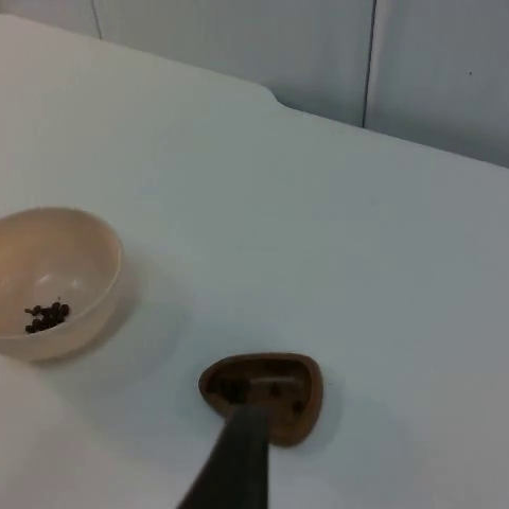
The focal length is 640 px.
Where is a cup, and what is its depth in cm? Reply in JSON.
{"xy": [295, 395], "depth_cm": 49.8}
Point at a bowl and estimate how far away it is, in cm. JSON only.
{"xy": [29, 266], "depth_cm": 58.5}
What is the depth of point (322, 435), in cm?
47.9
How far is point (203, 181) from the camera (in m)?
0.688
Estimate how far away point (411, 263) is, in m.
0.590
